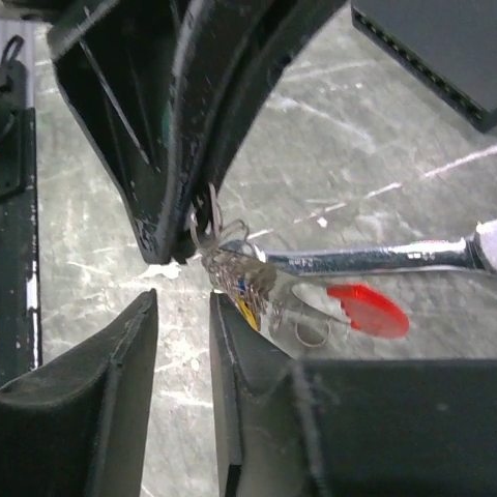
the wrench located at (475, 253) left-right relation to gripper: right
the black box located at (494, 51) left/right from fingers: 21 centimeters to the right
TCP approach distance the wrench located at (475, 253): 10 centimeters
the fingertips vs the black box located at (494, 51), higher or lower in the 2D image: lower
